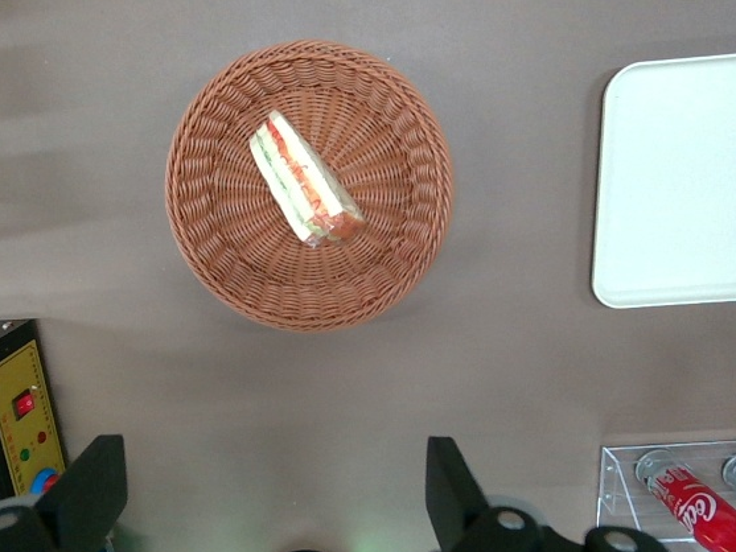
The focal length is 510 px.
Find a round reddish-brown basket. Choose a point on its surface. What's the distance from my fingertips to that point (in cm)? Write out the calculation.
Where the fingertips would meet: pixel (280, 444), depth ≈ 16.3 cm
Round reddish-brown basket: pixel (210, 221), depth ≈ 56.9 cm
Ahead = object depth - fingertip depth = 56.9 - 16.3 = 40.6 cm
Right of the fingertips ≈ -10.7 cm
Down from the fingertips ≈ -11.8 cm
Total distance = √(ahead² + right² + down²) = √(40.6² + (-10.7)² + (-11.8)²) = 43.6 cm
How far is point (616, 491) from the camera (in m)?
0.663
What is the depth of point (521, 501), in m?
0.673
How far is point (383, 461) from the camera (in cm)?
66.5
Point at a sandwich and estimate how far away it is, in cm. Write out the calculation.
Position in the image: (305, 181)
Opposite edges: (277, 200), (322, 164)
Span in pixels = √((322 - 277)² + (200 - 164)²) = 58 px
Real span ≈ 5.4 cm
Depth = focal length · real span / span in pixels = 510 · 5.4 / 58 = 47.5 cm
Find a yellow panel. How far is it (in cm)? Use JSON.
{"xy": [25, 419], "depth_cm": 59.7}
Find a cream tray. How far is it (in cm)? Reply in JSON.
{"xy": [670, 181], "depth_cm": 55.6}
